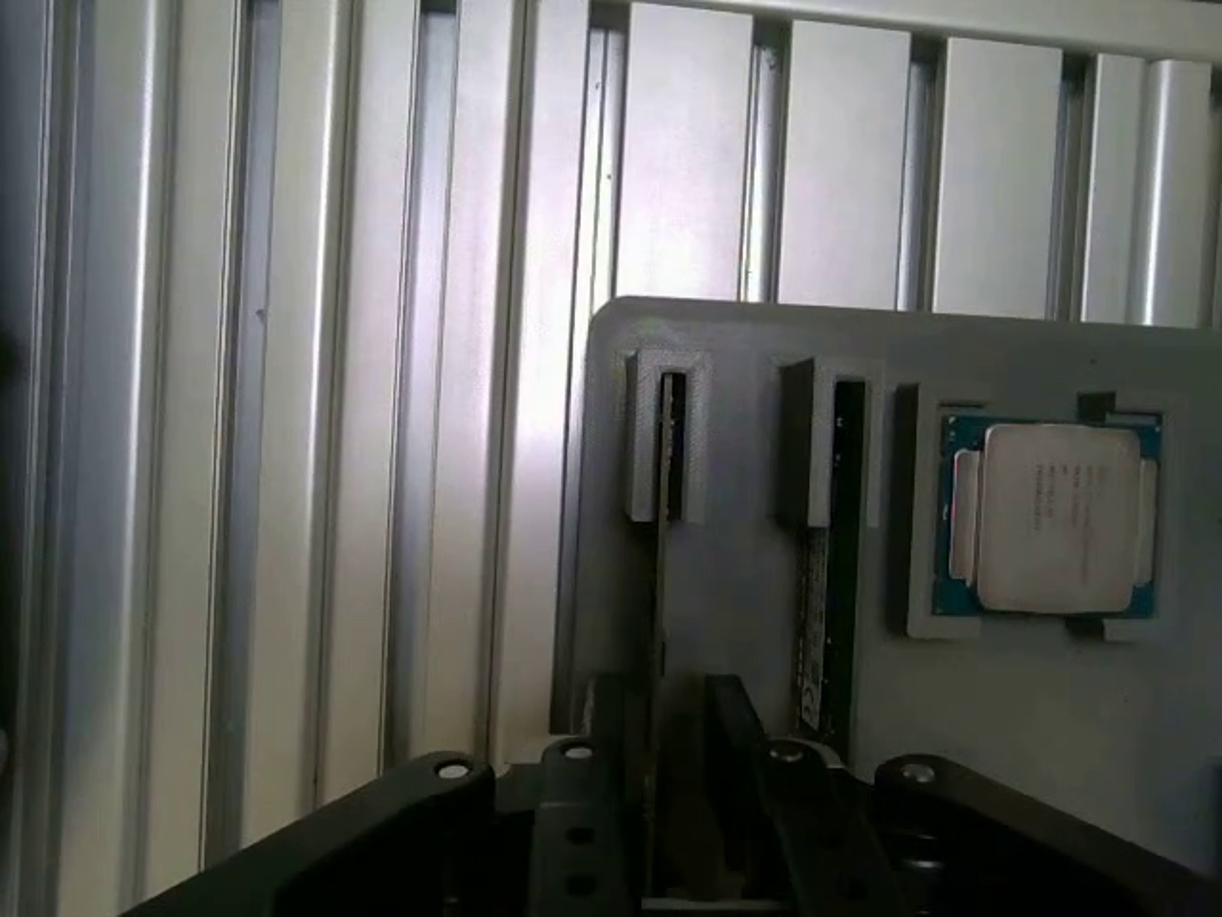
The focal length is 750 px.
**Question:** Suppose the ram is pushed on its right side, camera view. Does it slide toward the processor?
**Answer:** no

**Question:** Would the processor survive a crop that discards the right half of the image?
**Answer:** no

